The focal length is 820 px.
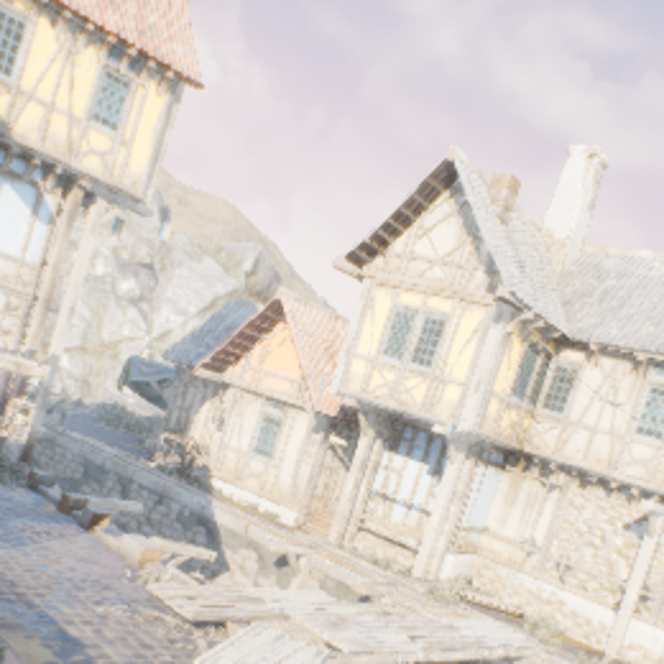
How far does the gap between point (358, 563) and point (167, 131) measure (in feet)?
37.5

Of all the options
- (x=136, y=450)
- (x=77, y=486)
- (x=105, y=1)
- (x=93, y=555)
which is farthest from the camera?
(x=136, y=450)

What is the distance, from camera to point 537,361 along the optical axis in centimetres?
2028

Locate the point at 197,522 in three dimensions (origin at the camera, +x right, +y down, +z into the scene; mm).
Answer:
(-3738, 5448, 22371)

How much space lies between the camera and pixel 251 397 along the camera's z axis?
82.1ft

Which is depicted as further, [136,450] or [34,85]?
[136,450]

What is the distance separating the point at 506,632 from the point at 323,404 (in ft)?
27.7

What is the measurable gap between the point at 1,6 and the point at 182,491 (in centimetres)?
1236

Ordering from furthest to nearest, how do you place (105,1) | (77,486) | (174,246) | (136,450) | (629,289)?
1. (174,246)
2. (136,450)
3. (77,486)
4. (629,289)
5. (105,1)

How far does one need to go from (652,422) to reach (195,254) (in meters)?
42.6

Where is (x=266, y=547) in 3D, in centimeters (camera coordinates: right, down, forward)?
(-154, 523, 1889)

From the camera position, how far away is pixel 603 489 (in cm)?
1973

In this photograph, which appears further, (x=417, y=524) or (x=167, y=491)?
(x=167, y=491)

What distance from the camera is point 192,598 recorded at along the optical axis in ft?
38.4

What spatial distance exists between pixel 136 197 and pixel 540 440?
11560mm

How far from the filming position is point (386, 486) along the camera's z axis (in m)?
21.5

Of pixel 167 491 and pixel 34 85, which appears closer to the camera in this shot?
pixel 34 85

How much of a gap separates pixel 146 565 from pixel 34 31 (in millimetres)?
11712

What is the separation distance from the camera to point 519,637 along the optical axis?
16037 millimetres

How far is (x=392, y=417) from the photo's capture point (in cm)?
2152

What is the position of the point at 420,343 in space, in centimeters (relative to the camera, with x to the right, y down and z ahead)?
(212, 42, 1965)

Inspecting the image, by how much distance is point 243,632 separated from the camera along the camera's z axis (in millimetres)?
10980

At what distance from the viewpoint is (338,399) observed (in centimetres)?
2322
